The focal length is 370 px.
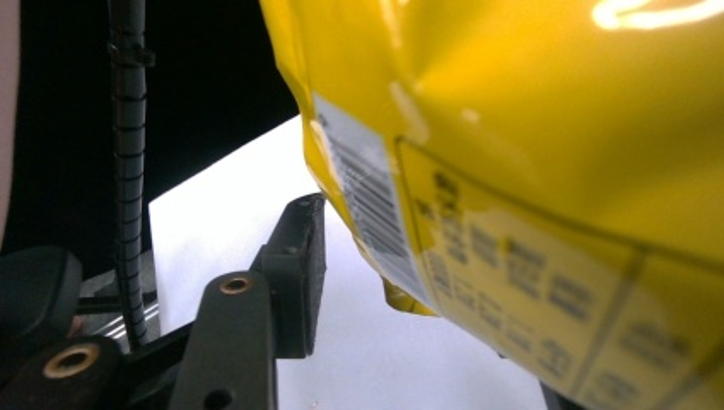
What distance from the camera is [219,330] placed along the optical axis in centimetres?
6.5

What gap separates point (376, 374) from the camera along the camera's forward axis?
0.176 metres

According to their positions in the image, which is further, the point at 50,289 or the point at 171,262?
the point at 171,262

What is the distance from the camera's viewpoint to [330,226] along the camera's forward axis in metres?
0.248

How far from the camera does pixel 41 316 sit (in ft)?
0.649

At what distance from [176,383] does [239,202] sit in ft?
0.822

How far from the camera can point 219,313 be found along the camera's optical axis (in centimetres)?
6.9

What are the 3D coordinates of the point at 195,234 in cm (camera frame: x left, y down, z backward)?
(12.7, 2.2, -28.6)

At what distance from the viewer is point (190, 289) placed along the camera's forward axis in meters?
0.250

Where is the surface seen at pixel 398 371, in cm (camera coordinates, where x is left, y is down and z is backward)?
(-1.8, 7.8, -17.4)

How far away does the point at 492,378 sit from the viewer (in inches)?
6.26

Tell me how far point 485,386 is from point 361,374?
5.7 cm

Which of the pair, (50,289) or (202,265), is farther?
(202,265)

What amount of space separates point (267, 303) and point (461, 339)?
12.8 centimetres

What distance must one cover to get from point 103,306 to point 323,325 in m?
1.233

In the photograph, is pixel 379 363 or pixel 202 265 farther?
pixel 202 265

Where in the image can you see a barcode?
(366, 190)

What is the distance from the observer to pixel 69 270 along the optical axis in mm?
227
